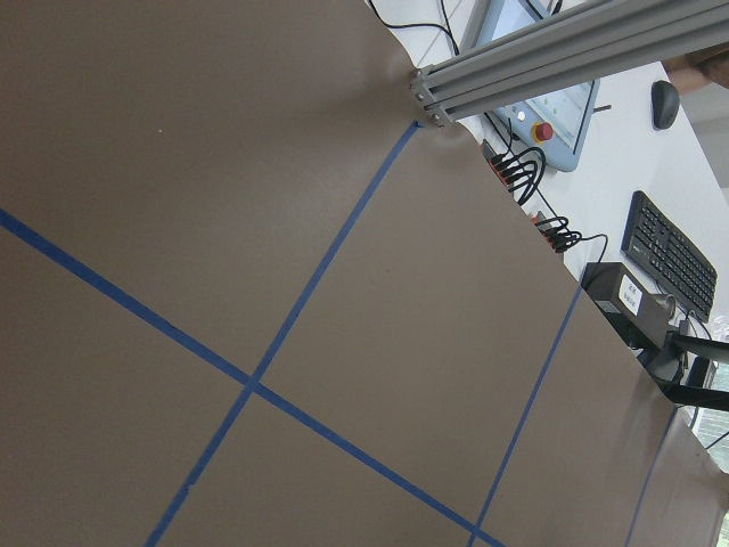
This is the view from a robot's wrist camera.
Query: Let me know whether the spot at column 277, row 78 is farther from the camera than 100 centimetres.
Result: no
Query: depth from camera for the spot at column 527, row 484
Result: By my estimate, the spot at column 527, row 484 is 75.5 centimetres from the camera.
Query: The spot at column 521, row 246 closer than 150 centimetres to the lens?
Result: yes
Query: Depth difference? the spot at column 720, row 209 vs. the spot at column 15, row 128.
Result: The extra depth of the spot at column 720, row 209 over the spot at column 15, row 128 is 101.0 centimetres.
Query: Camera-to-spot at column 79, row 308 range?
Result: The camera is separated from the spot at column 79, row 308 by 41.9 centimetres.
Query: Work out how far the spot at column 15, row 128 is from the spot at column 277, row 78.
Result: The straight-line distance between the spot at column 15, row 128 and the spot at column 277, row 78 is 23.0 centimetres.
